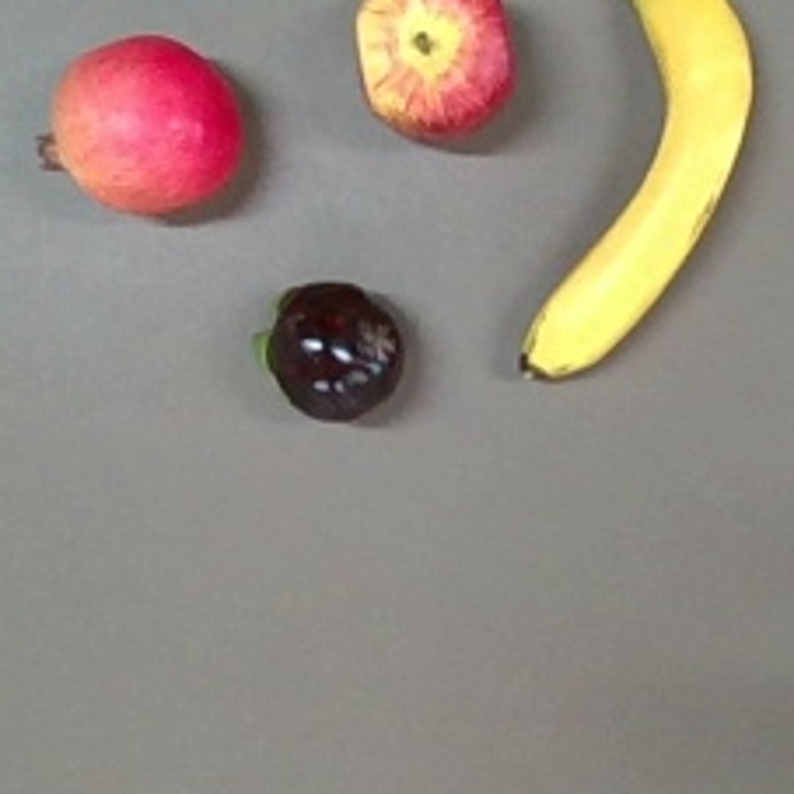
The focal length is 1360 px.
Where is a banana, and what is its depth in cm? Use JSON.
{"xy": [694, 152], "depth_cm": 57.0}
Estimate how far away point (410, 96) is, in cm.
55.2
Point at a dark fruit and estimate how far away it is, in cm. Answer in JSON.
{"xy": [337, 351], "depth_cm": 57.7}
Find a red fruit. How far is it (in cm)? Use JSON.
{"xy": [145, 124], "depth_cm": 55.6}
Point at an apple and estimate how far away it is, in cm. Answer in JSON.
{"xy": [438, 50], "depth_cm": 54.9}
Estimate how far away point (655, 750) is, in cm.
63.4
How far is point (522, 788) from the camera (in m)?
0.641
